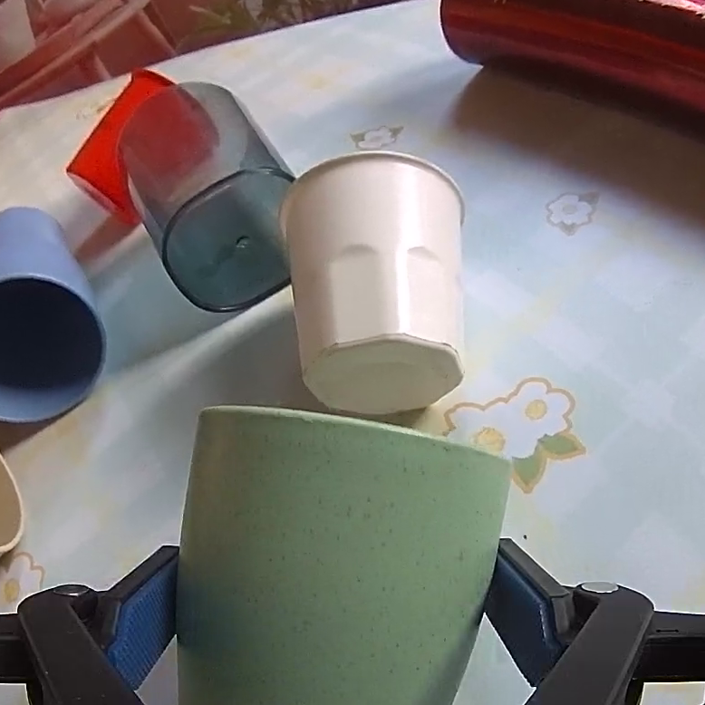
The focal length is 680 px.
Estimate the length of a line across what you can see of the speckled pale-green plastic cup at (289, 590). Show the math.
Actual size ≈ 5.5 cm
Endpoints: (179, 575), (480, 617)
Size in the image = √((480 - 179)² + (617 - 575)²) = 304 px
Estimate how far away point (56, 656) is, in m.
0.07
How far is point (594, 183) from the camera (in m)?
0.25
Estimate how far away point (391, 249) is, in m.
0.19
